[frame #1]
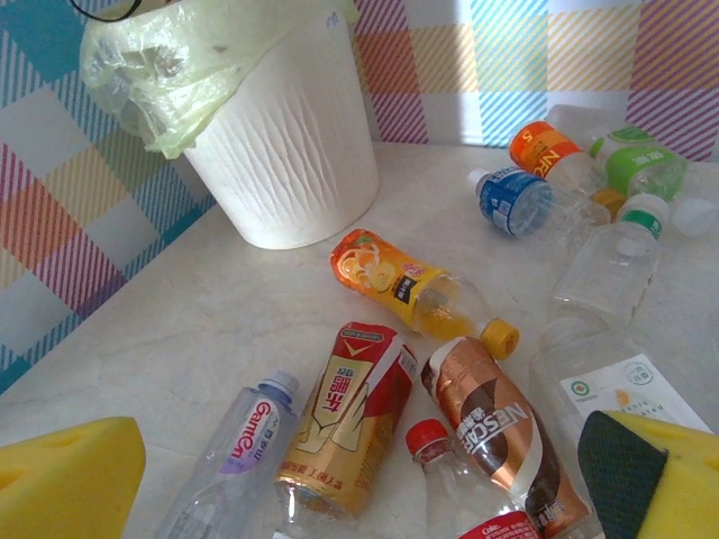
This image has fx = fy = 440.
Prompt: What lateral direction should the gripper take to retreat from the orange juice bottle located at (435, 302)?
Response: left

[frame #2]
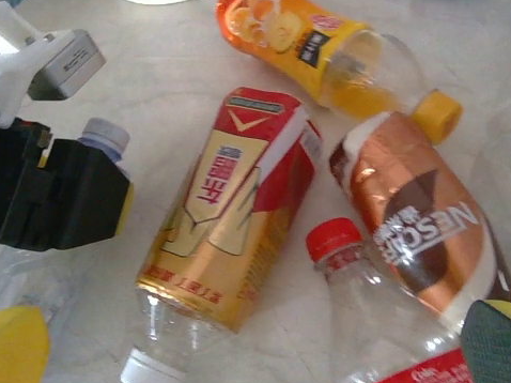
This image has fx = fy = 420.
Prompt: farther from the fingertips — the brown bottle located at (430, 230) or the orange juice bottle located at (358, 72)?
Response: orange juice bottle

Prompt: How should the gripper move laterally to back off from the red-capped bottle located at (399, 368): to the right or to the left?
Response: left

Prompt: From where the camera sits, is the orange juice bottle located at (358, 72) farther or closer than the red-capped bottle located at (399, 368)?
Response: farther

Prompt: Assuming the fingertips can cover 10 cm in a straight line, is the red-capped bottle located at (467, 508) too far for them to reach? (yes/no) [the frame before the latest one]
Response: Yes.

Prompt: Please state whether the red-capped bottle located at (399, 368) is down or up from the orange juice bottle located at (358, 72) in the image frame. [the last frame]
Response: down

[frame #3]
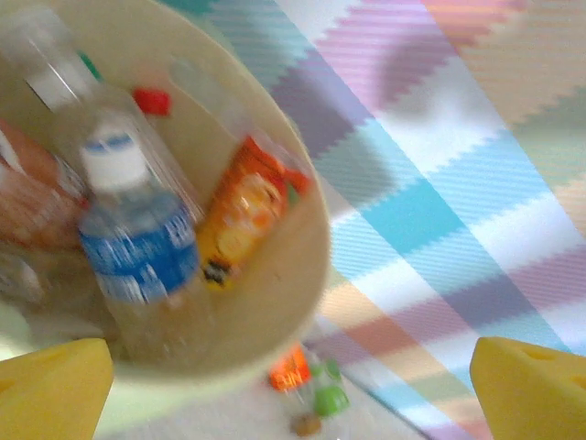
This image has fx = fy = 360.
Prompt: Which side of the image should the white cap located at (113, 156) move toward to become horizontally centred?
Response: right

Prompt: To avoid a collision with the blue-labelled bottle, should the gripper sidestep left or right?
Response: right

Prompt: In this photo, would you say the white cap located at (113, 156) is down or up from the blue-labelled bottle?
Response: up

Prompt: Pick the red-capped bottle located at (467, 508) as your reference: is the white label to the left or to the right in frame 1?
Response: right

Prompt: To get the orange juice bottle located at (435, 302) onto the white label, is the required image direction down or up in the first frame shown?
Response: down

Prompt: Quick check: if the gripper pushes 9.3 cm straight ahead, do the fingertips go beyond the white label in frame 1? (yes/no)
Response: No.

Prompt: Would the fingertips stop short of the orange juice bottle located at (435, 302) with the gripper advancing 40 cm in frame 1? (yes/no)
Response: No.

